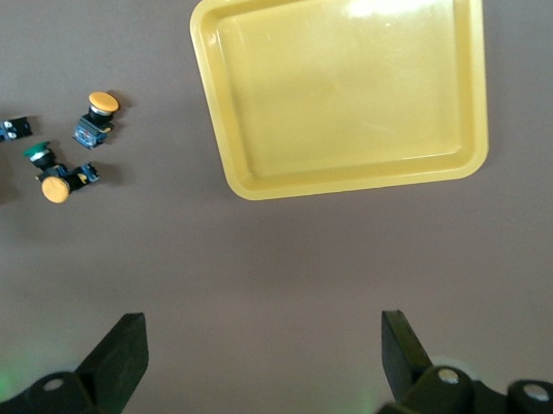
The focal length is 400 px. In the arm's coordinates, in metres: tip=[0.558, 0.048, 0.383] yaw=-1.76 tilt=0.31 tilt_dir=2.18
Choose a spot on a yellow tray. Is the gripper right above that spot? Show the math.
Yellow tray: pixel (238, 162)
Spot straight below the gripper: (343, 123)
Error right in the picture ≈ -0.140 m
Error up in the picture ≈ -0.056 m
Picture right, in the arm's axes = (cos(yaw), sin(yaw)) = (cos(-1.76), sin(-1.76)) = (-0.188, -0.982)
Picture up, in the arm's axes = (-sin(yaw), cos(yaw)) = (0.982, -0.188)
Move = error right × picture right + error up × picture up = -0.140 × (-0.188, -0.982) + (-0.056) × (0.982, -0.188) = (-0.029, 0.148) m
Goal = tip + move = (0.558, 0.048) + (-0.029, 0.148) = (0.529, 0.196) m
Length of the move = √((-0.029)² + 0.148²) = 0.151 m
Lined up (within 0.02 m)? 0.151 ≥ 0.02, so no
